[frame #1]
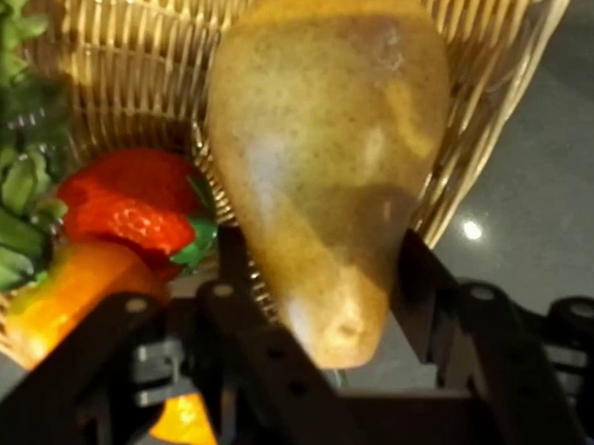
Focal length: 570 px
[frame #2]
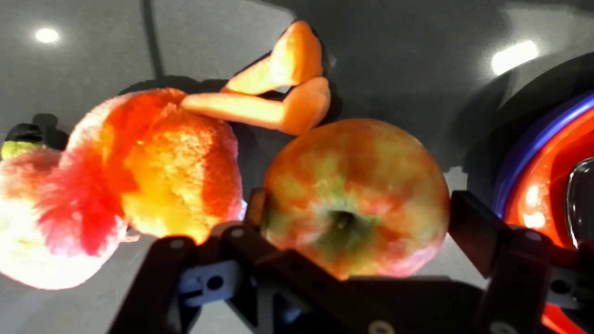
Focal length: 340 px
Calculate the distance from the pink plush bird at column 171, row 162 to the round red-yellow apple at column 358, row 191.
0.088 metres
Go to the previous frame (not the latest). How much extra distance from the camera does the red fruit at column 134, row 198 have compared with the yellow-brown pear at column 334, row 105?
0.026 metres
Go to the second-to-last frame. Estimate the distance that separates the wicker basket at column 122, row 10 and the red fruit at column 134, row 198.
0.060 metres
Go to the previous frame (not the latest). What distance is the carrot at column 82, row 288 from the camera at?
0.133 metres
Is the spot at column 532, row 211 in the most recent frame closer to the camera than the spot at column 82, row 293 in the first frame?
no
